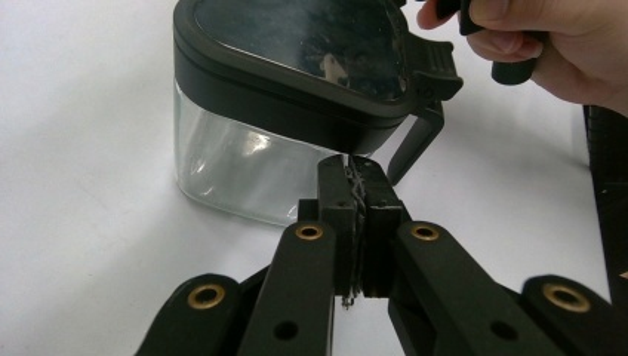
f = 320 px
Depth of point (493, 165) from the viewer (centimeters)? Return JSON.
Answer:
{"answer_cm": 24.4}
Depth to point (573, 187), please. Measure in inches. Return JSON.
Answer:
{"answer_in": 10.5}
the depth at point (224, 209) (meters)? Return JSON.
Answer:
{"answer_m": 0.151}
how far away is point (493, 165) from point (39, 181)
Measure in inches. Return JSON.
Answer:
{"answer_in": 10.8}
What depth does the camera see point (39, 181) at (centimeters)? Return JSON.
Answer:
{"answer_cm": 13.1}
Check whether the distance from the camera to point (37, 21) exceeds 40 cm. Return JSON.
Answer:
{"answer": false}
